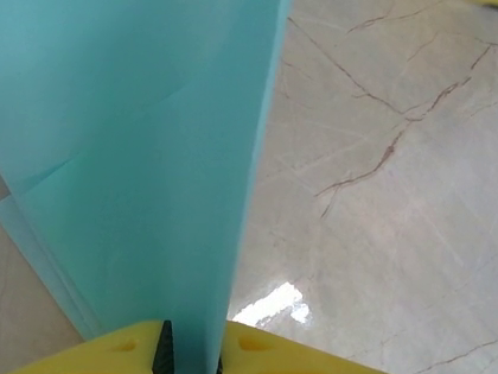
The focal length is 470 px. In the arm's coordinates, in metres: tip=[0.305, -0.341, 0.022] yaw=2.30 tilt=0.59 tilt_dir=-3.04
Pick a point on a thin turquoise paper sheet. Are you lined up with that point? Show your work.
Thin turquoise paper sheet: pixel (99, 20)
Spot straight below the gripper: (185, 342)
Gap right in the picture ≈ -0.018 m
Gap up in the picture ≈ 0.063 m
Picture right, in the arm's axes = (cos(yaw), sin(yaw)) = (cos(2.30), sin(2.30)) = (-0.666, 0.746)
Picture up, in the arm's axes = (-sin(yaw), cos(yaw)) = (-0.746, -0.666)
Move = gap right × picture right + gap up × picture up = -0.018 × (-0.666, 0.746) + 0.063 × (-0.746, -0.666) = (-0.035, -0.055) m
Target = tip + move = (0.305, -0.341) + (-0.035, -0.055) = (0.270, -0.396) m
Distance to move = √((-0.035)² + (-0.055)²) = 0.065 m
Lined up (within 0.02 m)? 0.065 ≥ 0.02, so no
